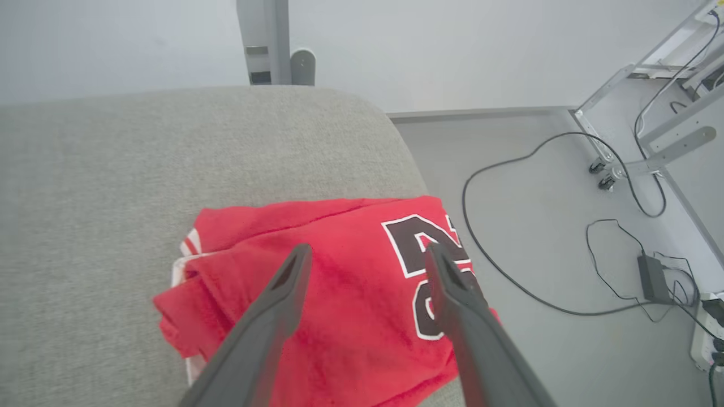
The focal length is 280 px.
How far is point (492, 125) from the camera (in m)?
0.86
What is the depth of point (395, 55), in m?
0.56
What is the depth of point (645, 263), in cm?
70.2
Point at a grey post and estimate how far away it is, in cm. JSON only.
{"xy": [280, 45], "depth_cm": 46.5}
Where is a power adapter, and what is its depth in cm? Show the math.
Position in the image: (653, 276)
Edge pixels: (648, 256), (660, 304)
Apparent size = sqrt((660 - 648)^2 + (304 - 256)^2) = 49 px
True size: about 12.1 cm
Distance = focal length * true size / apparent size = 280 * 12.1 / 49 = 69.1 cm
